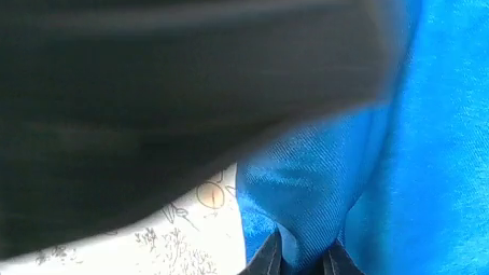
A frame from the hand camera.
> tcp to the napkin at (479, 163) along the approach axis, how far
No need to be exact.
1 centimetre forward.
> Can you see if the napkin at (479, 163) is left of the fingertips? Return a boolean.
False
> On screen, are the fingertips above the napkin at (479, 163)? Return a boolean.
False.
